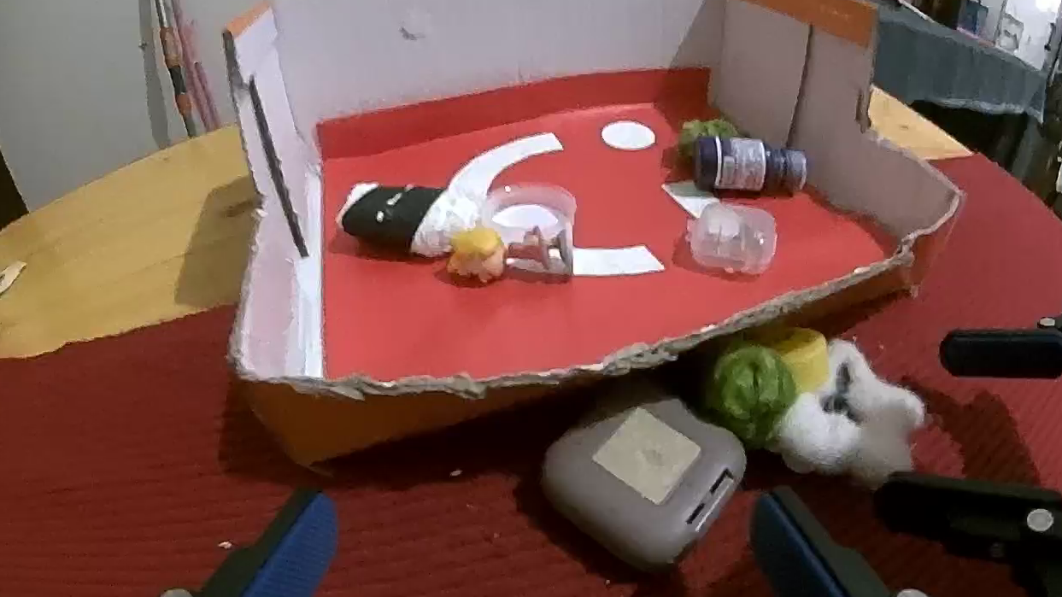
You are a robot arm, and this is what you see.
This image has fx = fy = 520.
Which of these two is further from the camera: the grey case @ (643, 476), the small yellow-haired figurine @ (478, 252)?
The small yellow-haired figurine.
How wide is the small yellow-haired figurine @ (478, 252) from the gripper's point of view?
Around 2 centimeters.
